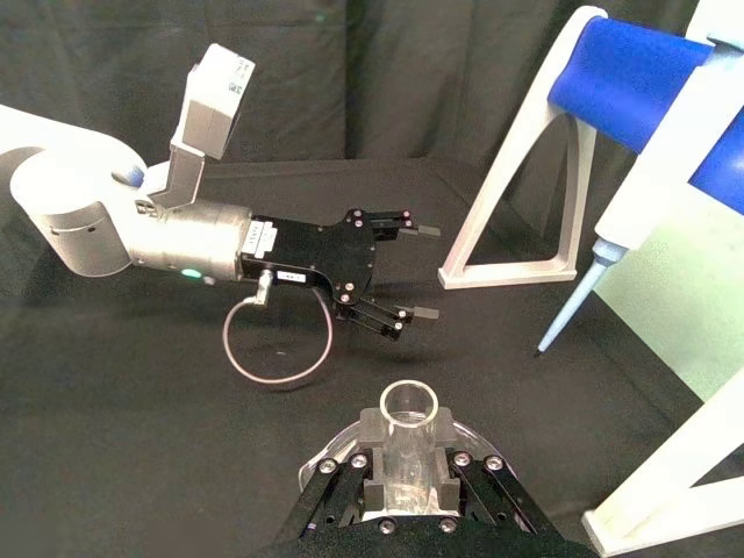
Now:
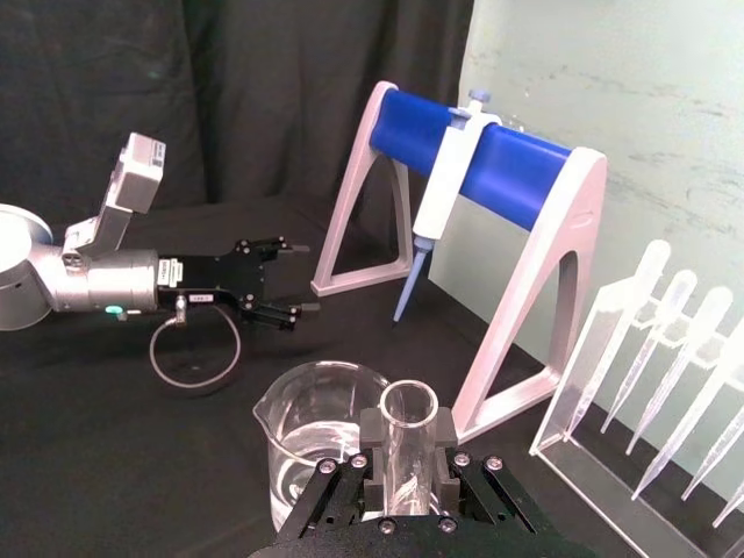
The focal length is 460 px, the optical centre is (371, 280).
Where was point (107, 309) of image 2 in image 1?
[184, 272]
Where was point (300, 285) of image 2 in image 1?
[424, 271]
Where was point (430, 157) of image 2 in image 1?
[645, 121]
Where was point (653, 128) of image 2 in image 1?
out of view
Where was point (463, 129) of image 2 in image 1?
[729, 70]
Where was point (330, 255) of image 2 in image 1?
[469, 238]
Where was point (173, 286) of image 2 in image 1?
[260, 257]
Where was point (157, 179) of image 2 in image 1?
[229, 113]
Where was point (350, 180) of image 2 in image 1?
[513, 144]
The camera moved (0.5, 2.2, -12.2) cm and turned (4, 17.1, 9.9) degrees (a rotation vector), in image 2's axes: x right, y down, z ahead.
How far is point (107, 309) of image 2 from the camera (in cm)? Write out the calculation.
Match in image 1: (184, 272)
Lens distortion: small
With the camera's turn undone = (184, 272) rotated by (-4, -17.1, -9.9) degrees = (0, 358)
Disparity in x = 0 − 107 = -107 px
Pixels from centre = 0 − 371 = -371 px
Depth = (focal length × move right − pixels from centre × move ahead) / disparity = (460 × 0.5 − (-371) × (-12.2)) / (-107) = (230 − 4526.2) / (-107) = -4296.2 / (-107) = 40.2 cm
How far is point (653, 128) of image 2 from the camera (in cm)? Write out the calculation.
Match in image 1: out of view, so can't triangulate
Estimated depth ≈ 64.8 cm
